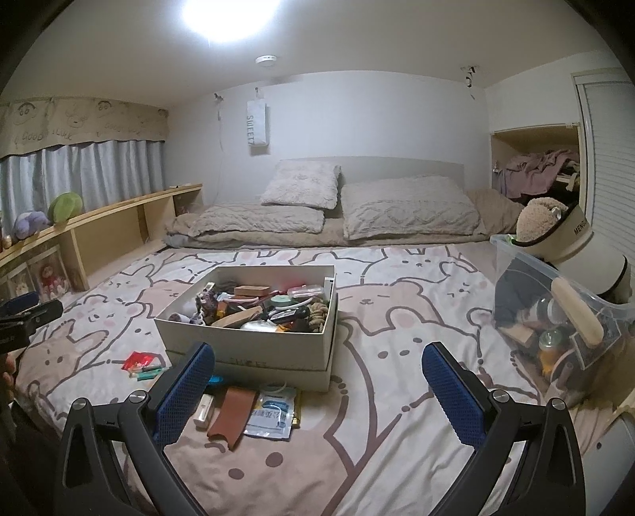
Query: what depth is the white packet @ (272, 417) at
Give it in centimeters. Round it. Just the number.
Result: 30
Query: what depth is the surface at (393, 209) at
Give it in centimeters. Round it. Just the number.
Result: 105
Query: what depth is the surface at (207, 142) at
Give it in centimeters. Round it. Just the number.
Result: 133
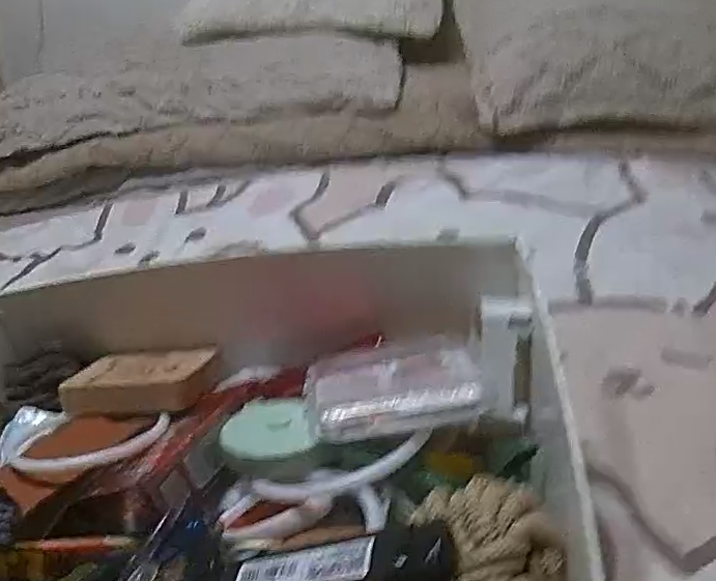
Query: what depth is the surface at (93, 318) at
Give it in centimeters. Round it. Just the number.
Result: 34
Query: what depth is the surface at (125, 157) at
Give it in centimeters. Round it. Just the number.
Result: 82
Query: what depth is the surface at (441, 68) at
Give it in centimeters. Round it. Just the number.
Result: 89
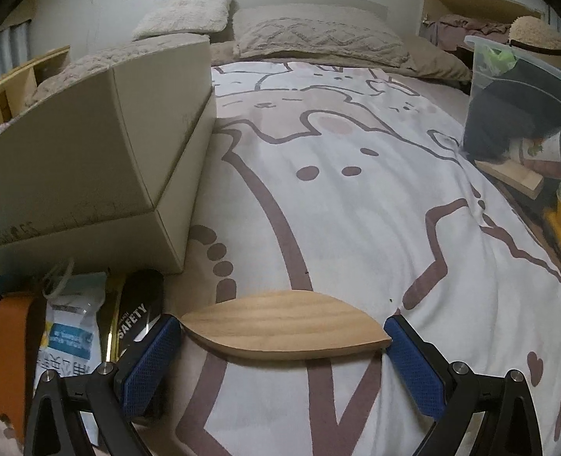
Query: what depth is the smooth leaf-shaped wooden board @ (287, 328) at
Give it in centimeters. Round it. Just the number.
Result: 10
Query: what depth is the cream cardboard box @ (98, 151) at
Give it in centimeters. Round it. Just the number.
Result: 7
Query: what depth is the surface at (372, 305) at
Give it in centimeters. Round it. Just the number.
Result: 11
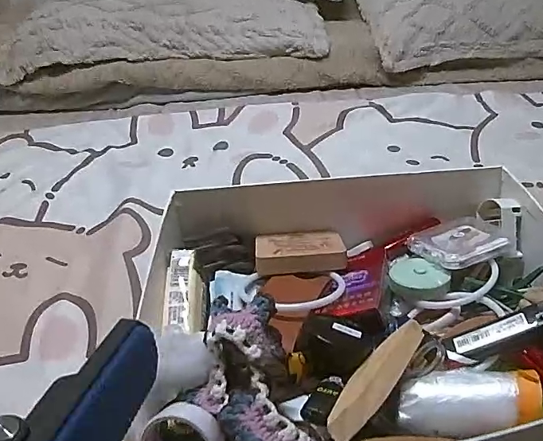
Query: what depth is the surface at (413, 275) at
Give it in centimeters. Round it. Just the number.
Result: 36
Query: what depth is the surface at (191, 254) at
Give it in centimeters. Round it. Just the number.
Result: 37
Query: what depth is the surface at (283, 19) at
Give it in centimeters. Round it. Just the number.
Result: 91
